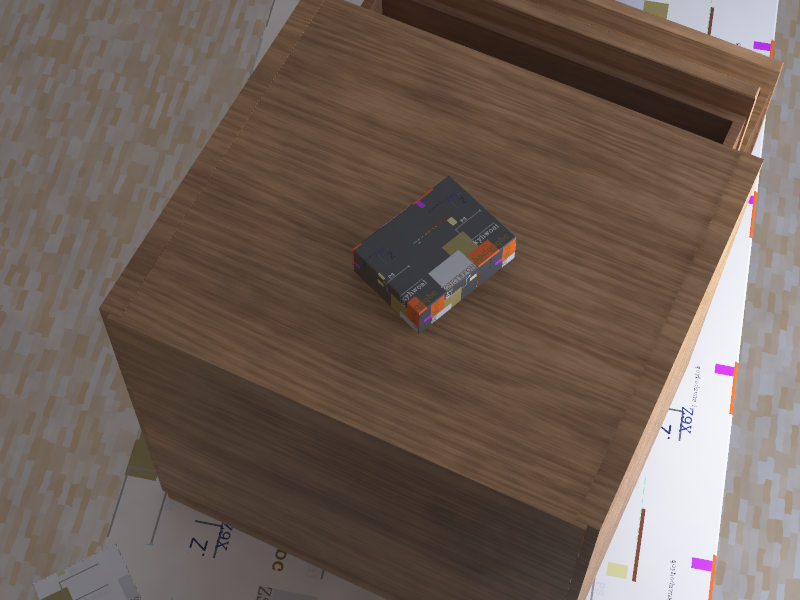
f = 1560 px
3D distance between point [628, 537] and the box near [433, 253]: 1.4ft.
viewer distance to the box near [433, 253]: 3.5ft.
point [628, 537]/point [265, 306] farther from lens: Point [628, 537].
range point [265, 306] to point [559, 516]: 0.8ft.
camera distance difference point [783, 81] vs point [239, 474]: 3.6ft.
